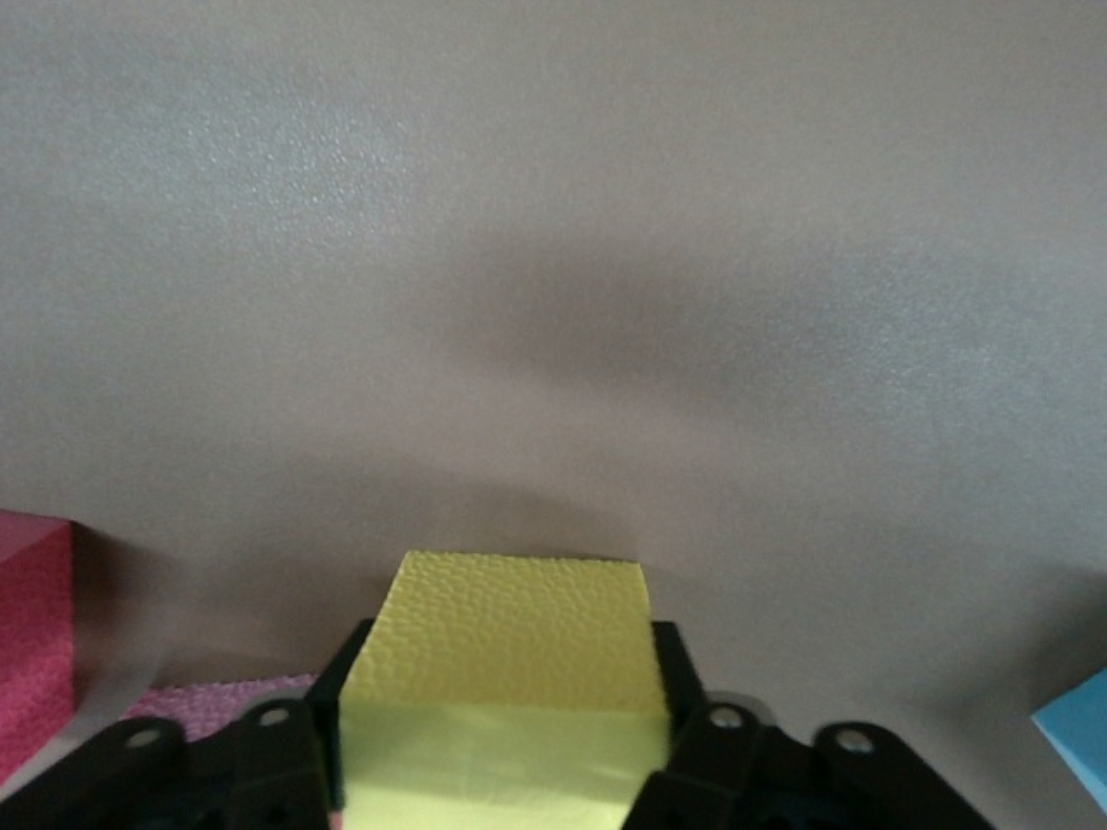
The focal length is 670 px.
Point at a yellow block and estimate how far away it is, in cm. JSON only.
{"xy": [505, 699], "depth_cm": 12.0}
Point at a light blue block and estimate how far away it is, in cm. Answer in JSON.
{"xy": [1075, 718], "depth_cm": 18.0}
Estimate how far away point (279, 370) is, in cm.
16.1
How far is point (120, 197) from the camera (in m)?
0.151
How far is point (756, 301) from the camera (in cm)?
15.8
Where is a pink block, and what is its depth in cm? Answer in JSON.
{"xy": [37, 545], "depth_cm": 15.9}
